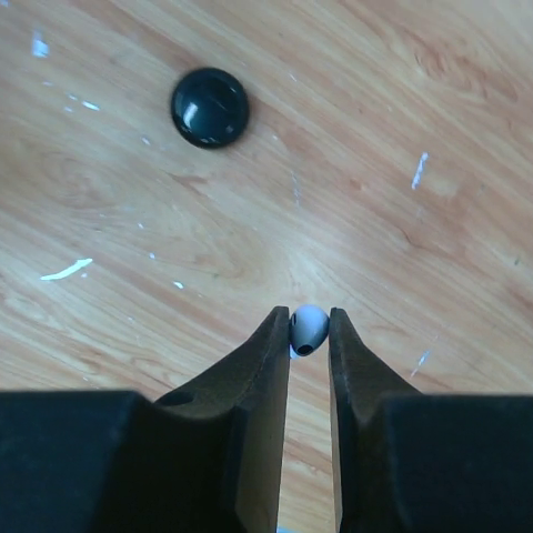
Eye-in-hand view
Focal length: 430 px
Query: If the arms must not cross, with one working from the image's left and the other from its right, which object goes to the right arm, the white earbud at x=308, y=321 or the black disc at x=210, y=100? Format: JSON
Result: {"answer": "the white earbud"}
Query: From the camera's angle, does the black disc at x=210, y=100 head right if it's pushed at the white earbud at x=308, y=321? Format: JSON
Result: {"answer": "yes"}
